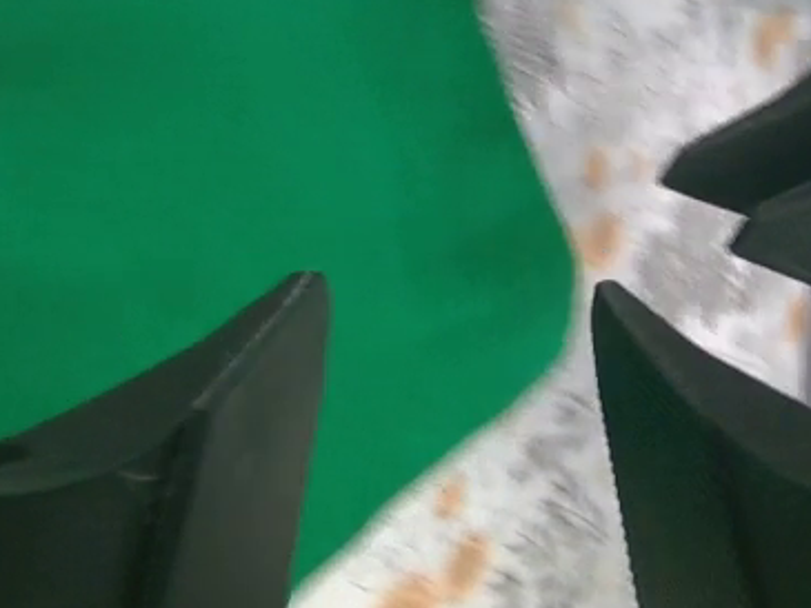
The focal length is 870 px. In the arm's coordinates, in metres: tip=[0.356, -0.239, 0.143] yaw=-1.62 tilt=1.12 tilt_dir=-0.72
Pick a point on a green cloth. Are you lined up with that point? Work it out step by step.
Green cloth: at (36, 180)
Spot straight below the gripper: (92, 231)
Offset right in the image ~ -0.014 m
Offset up in the image ~ 0.013 m
Image right, in the arm's axes = (cos(yaw), sin(yaw)) = (cos(-1.62), sin(-1.62)) = (-0.049, -0.999)
Image up, in the arm's axes = (-sin(yaw), cos(yaw)) = (0.999, -0.049)
Move = offset right * image right + offset up * image up = -0.014 * (-0.049, -0.999) + 0.013 * (0.999, -0.049) = (0.014, 0.013) m
New position = tip + move = (0.356, -0.239) + (0.014, 0.013) = (0.370, -0.226) m
Length of the move = sqrt(0.014**2 + 0.013**2) = 0.019 m
Lined up (within 0.02 m)? 0.019 < 0.02, so yes
